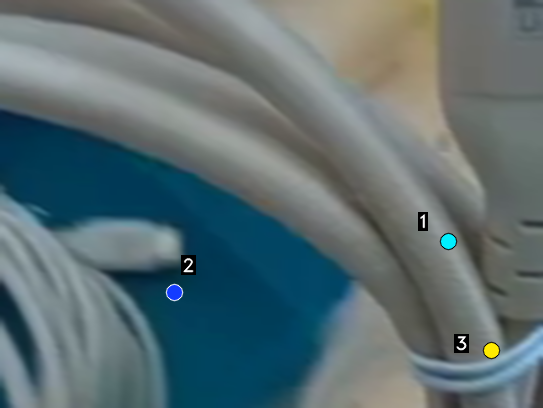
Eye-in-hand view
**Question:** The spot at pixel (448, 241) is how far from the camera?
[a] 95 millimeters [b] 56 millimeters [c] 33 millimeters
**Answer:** [a] 95 millimeters

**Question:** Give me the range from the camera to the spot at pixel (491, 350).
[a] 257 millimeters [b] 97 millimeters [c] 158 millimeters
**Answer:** [b] 97 millimeters

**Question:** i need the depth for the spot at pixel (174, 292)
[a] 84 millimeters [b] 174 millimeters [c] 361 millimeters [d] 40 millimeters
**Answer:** [c] 361 millimeters

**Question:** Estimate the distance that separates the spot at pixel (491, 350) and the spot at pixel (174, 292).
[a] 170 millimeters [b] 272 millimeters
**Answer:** [b] 272 millimeters

